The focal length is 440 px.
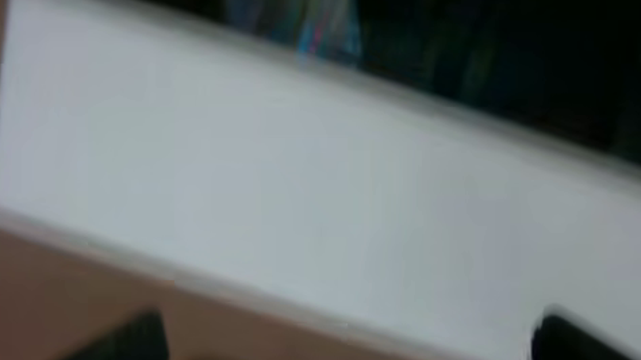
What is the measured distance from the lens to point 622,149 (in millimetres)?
640

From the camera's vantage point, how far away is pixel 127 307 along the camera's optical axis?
638 millimetres

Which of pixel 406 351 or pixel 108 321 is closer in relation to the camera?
pixel 108 321

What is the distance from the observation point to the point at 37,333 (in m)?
0.544

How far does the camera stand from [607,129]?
2.083 feet

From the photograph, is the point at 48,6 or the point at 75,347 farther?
the point at 48,6

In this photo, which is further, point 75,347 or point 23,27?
point 23,27

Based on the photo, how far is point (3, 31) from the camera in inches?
26.13

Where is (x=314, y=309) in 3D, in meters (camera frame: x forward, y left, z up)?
(0.719, 0.009, -0.211)

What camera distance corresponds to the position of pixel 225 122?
2.193 feet

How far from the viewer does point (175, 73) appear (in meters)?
0.661

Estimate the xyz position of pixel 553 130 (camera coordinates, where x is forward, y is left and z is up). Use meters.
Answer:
(0.640, -0.353, 0.075)

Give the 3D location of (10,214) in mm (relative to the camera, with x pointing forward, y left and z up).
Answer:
(740, 501, -56)

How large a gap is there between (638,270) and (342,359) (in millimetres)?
506

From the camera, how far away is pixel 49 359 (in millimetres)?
512

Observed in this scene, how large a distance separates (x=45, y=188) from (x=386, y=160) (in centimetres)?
54.0

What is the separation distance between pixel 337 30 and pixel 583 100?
381mm

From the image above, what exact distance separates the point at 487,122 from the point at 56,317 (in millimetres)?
646

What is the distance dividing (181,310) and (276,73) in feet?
1.241

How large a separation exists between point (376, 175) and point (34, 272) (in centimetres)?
51.9

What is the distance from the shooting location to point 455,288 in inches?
27.38
